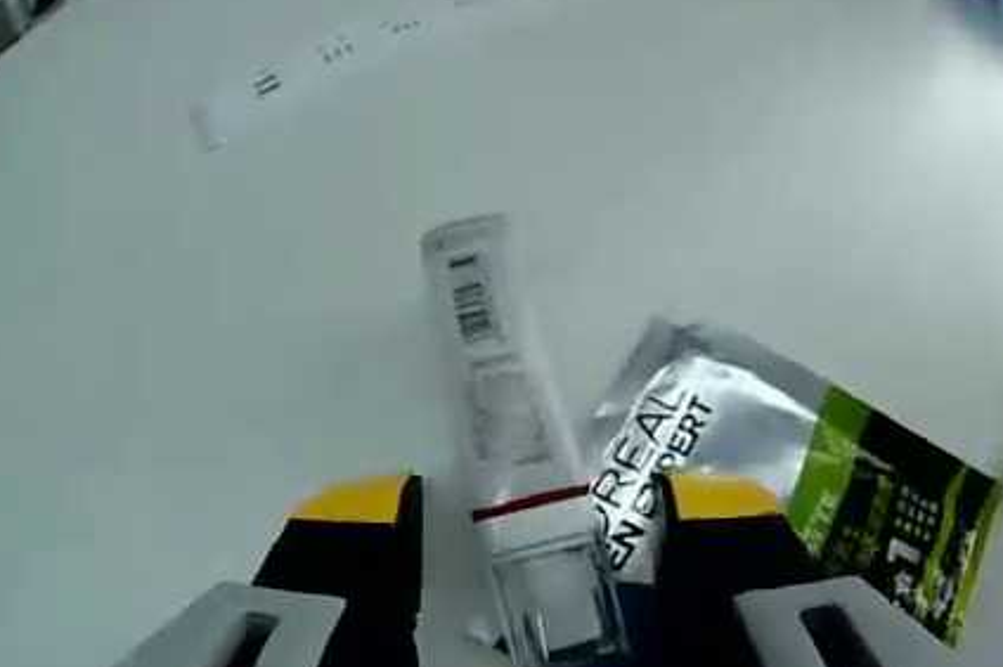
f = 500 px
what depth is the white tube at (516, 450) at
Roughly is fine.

roughly 11 cm

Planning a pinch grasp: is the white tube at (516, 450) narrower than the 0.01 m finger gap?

no

